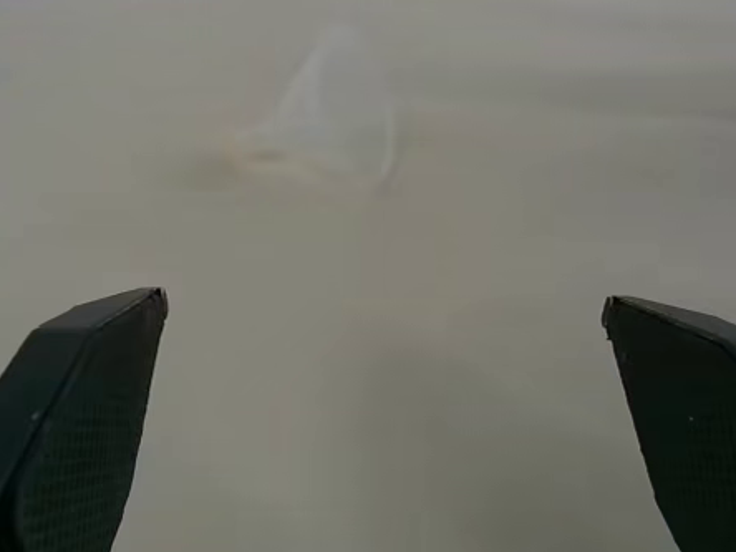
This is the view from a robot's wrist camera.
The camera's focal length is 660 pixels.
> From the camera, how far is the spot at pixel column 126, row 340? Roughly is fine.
~8 cm
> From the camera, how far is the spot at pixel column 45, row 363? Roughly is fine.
~7 cm
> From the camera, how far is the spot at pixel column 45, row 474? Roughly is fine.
~6 cm
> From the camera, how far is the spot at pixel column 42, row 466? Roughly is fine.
~6 cm
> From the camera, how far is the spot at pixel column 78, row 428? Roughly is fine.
~7 cm
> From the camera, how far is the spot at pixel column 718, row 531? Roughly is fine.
~7 cm
